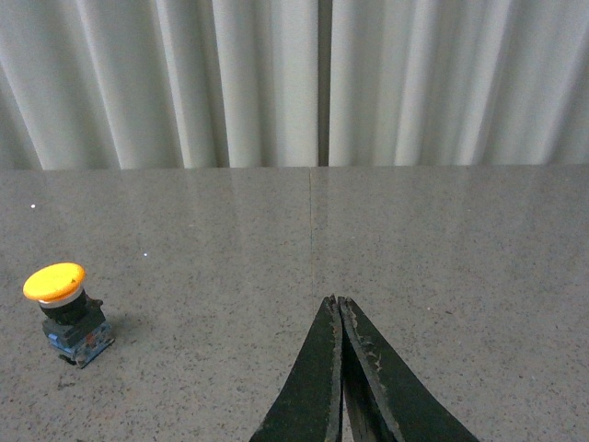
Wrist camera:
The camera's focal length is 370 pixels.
Euclidean distance the yellow button @ (55, 284) to pixel (30, 370) (inches): 3.4
3D dist pixel (133, 122) to pixel (197, 128) (inches): 4.2
viewer distance to pixel (512, 91) (inches): 24.5
Euclidean distance pixel (512, 91) to pixel (564, 72) (inches): 2.9
sensor-to-yellow button @ (55, 284) distance (inches): 10.2
measured depth of pixel (30, 370) (inches): 11.3
pixel (133, 122)/pixel (236, 234) farther from lens: pixel (133, 122)
shallower of pixel (197, 128) and pixel (317, 367): pixel (317, 367)
